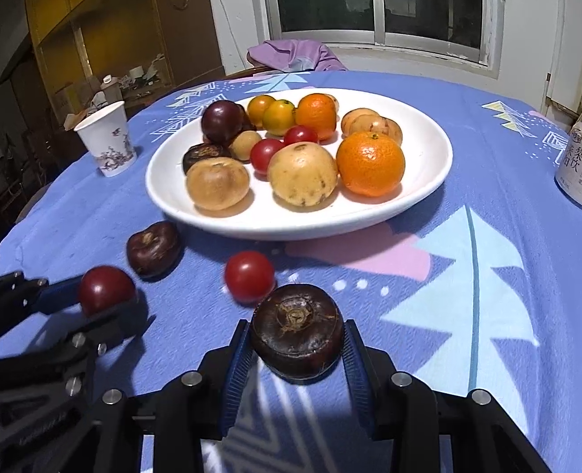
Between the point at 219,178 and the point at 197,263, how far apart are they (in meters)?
0.056

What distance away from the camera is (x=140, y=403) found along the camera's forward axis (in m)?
0.063

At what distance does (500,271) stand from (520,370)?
0.067 meters

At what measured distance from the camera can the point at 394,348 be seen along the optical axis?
11.8 centimetres

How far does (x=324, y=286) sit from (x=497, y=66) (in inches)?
56.91

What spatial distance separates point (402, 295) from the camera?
13.8cm

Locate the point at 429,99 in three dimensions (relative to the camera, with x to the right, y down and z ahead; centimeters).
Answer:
(21.5, -22.1, 35.8)

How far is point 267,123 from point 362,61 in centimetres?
115.0

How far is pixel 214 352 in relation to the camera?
0.090 meters

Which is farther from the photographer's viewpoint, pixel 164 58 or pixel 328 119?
pixel 164 58

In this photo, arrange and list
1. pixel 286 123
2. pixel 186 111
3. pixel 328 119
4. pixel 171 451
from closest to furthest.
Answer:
pixel 171 451 → pixel 328 119 → pixel 286 123 → pixel 186 111

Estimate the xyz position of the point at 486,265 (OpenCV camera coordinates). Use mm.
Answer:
(124, 16, 142)

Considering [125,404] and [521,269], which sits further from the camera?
[521,269]

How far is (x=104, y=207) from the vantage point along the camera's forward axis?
0.244 metres

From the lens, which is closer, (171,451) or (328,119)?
(171,451)

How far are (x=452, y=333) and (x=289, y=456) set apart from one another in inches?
3.88

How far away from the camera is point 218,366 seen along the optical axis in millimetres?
82

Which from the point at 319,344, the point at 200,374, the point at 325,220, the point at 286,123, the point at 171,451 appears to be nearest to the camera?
the point at 171,451

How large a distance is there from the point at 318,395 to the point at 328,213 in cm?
11.1

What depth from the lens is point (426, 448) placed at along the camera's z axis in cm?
4.3

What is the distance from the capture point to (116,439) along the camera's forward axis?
0.045m

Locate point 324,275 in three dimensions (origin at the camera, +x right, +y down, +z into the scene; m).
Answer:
(0.019, 0.022, 0.153)

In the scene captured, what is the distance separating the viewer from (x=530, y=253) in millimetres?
142
